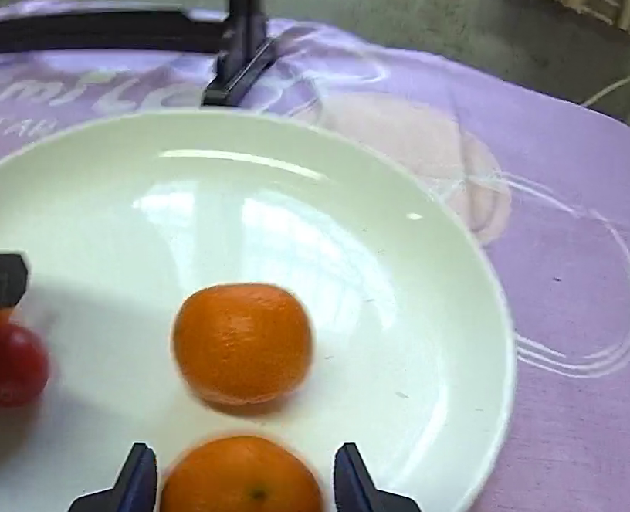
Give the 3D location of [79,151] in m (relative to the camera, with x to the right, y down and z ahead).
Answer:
(-0.124, -0.061, 0.232)

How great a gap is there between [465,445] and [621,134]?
42.6 cm

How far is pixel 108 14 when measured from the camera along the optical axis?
0.342 meters

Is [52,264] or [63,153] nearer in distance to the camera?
[52,264]

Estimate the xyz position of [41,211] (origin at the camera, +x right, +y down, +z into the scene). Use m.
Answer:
(-0.137, -0.027, 0.214)

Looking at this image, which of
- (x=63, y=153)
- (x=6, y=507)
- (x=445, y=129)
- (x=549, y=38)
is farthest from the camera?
(x=549, y=38)

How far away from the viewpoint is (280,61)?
1.349ft

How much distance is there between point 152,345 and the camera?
17.4 cm

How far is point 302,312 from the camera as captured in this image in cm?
15.0

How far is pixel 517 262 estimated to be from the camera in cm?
24.2

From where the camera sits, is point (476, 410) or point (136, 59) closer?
point (476, 410)

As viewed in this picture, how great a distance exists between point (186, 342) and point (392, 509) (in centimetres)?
8.5

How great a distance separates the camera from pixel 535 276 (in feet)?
0.773

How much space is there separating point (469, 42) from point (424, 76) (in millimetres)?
606

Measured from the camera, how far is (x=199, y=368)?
0.461 feet

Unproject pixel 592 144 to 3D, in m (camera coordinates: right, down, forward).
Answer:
(0.250, -0.108, 0.368)

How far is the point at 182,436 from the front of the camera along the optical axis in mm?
148

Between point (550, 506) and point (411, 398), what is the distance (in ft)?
0.237

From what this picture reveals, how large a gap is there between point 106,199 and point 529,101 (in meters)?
0.376

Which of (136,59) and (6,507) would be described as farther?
(136,59)

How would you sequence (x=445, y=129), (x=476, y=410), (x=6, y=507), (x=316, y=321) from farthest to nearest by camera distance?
(x=445, y=129)
(x=316, y=321)
(x=476, y=410)
(x=6, y=507)

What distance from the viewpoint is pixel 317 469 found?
0.486ft

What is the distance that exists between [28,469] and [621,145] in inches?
20.05
